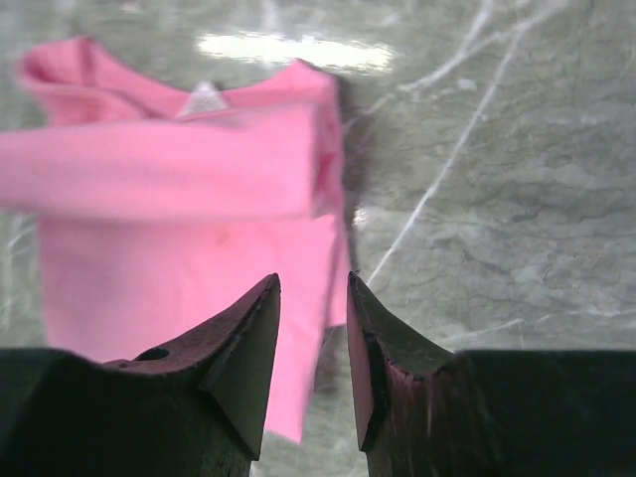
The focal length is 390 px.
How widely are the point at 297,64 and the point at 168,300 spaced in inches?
6.88

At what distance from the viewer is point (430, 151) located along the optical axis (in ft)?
0.682

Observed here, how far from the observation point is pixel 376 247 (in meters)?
0.237

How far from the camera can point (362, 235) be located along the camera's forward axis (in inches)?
9.32

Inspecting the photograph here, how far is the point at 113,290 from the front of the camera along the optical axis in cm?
28.0

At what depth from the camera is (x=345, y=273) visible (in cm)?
23.7

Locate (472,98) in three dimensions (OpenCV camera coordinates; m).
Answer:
(0.073, -0.069, 0.193)

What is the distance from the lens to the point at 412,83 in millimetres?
199

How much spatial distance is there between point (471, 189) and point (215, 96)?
156mm

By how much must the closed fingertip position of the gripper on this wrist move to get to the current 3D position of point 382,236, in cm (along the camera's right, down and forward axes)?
(3.9, -1.9, 8.4)

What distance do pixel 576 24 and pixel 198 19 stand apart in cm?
19.4

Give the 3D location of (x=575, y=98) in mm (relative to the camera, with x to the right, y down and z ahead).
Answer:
(116, -64, 180)

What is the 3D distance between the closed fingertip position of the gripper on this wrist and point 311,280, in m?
0.083

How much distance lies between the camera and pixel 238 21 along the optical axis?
21.6 centimetres

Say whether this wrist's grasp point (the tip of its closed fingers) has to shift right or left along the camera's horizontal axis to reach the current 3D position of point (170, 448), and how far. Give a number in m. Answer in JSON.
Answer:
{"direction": "left", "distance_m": 0.018}

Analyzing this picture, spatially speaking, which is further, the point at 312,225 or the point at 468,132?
the point at 312,225

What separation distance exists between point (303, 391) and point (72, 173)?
185mm

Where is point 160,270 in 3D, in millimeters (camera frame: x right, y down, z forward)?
(-111, 23, 261)

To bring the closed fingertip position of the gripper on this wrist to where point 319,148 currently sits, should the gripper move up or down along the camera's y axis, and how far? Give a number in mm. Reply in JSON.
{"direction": "up", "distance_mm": 58}

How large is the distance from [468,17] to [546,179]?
3.43 inches

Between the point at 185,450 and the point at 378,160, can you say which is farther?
the point at 378,160

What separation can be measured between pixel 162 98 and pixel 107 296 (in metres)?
0.146

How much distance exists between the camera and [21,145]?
20.5 cm

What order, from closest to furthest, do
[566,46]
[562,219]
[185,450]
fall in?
[185,450] → [566,46] → [562,219]

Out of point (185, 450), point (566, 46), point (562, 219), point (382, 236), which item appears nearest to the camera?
point (185, 450)

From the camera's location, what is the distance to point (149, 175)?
0.199m

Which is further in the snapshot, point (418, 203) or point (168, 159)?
point (418, 203)
